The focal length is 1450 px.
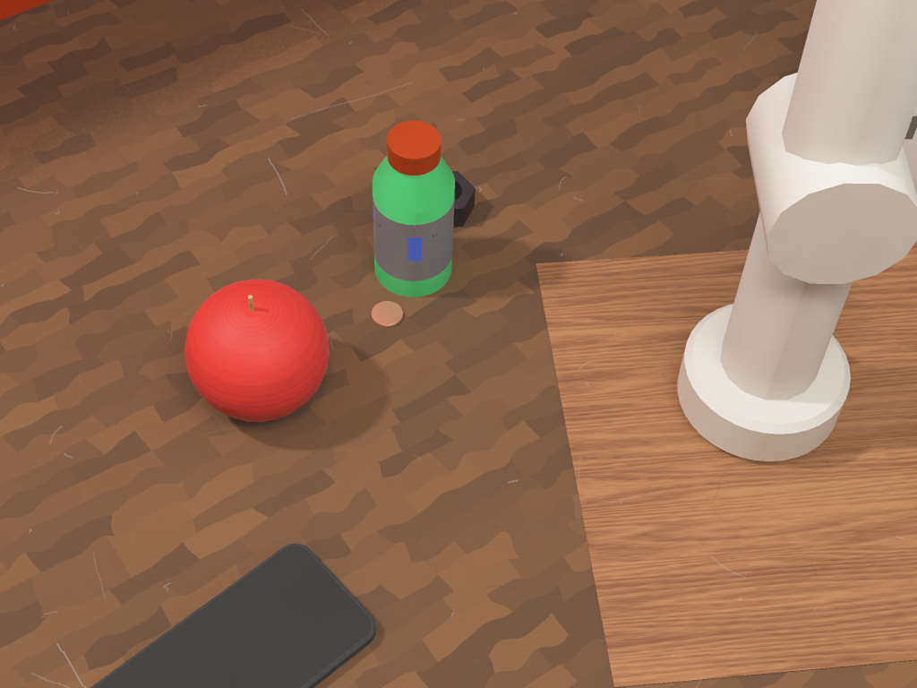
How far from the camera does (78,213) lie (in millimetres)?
904

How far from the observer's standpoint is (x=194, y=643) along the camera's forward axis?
72.0 centimetres

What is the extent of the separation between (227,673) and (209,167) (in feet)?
1.167

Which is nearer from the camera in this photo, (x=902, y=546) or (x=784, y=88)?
(x=784, y=88)

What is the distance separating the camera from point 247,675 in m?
0.711

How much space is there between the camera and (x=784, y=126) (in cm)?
66.7

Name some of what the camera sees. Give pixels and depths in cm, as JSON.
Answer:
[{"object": "coin", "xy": [387, 313], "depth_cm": 85.9}]

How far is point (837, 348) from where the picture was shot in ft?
2.659

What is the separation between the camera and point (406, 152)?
79.2 cm

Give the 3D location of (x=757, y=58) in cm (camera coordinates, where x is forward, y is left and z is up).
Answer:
(101.0, -20.8, 19.9)

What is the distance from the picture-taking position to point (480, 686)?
720 millimetres

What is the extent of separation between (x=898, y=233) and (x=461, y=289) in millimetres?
292

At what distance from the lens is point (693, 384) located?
796mm

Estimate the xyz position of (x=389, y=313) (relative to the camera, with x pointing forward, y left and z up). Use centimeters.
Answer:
(86.0, 4.1, 1.8)

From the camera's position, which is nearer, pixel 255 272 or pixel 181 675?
pixel 181 675

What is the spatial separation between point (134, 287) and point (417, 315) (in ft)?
0.561

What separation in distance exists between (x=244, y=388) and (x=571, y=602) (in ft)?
0.672

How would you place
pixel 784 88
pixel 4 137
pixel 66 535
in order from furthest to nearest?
pixel 4 137 → pixel 66 535 → pixel 784 88
